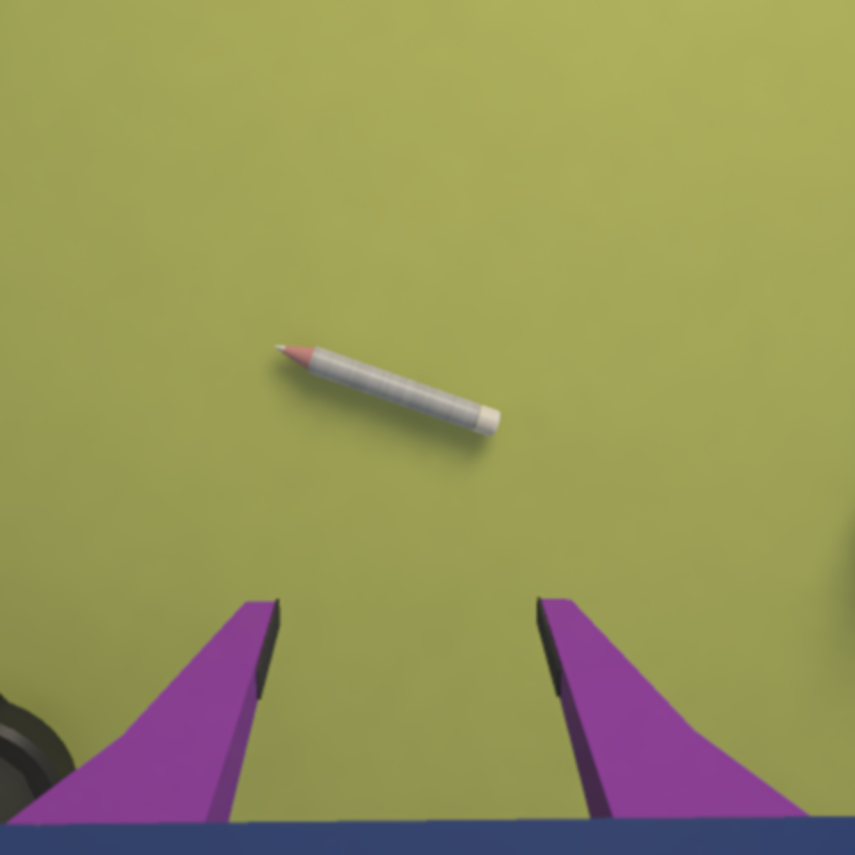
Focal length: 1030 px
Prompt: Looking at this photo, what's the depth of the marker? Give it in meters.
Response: 0.423

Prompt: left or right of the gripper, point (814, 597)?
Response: right

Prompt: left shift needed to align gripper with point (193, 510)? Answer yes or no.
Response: yes

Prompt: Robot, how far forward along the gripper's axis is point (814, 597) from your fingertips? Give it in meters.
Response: 0.273

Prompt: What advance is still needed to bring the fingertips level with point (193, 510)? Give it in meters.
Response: 0.277

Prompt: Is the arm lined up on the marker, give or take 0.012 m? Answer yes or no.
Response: no

